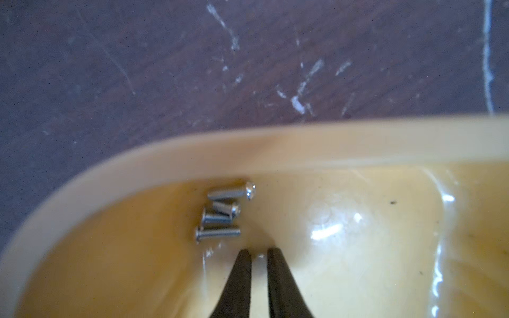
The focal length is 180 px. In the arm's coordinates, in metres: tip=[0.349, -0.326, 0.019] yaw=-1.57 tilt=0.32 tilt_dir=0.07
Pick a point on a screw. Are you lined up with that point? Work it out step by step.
Screw: at (246, 190)
Spot straight below the gripper: (256, 255)
Offset right in the image ≈ -0.005 m
Offset up in the image ≈ 0.035 m
Image right, in the arm's axes = (cos(yaw), sin(yaw)) = (cos(-1.57), sin(-1.57)) = (0.001, -1.000)
Image up, in the arm's axes = (-sin(yaw), cos(yaw)) = (1.000, 0.001)
Move = offset right * image right + offset up * image up = -0.005 * (0.001, -1.000) + 0.035 * (1.000, 0.001) = (0.035, 0.005) m
Goal = tip + move = (0.349, -0.326) + (0.035, 0.005) = (0.384, -0.321) m
Distance to move = sqrt(0.035^2 + 0.005^2) = 0.035 m
Lined up (within 0.02 m)? 0.035 >= 0.02, so no
